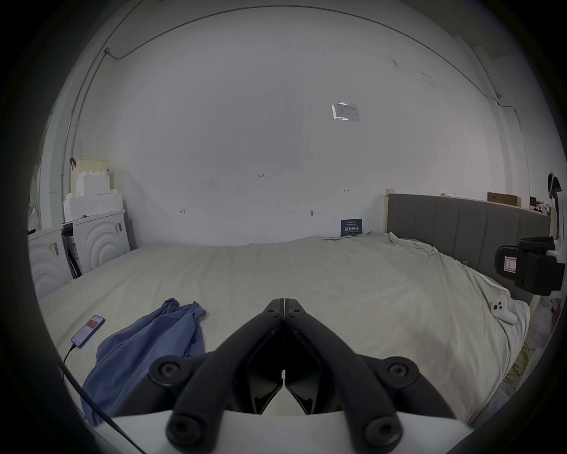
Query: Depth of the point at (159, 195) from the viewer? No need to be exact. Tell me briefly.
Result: From where the picture was taken, the point at (159, 195) is about 111 cm away.
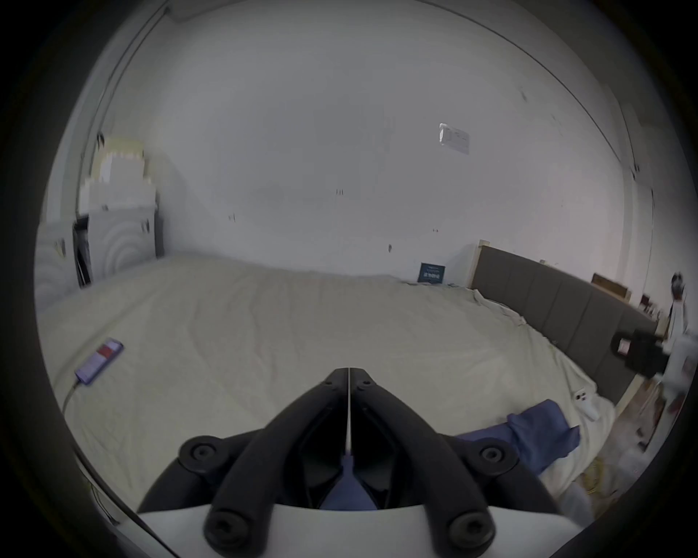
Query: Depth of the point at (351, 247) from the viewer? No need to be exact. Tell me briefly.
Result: From where the picture was taken, the point at (351, 247) is about 119 cm away.
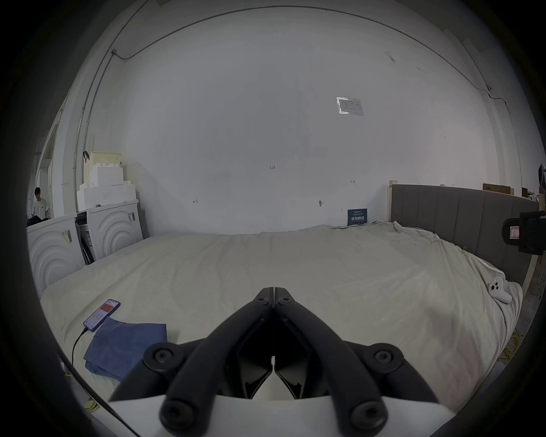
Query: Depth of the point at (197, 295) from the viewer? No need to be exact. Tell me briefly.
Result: From where the picture was taken, the point at (197, 295) is about 43 cm away.
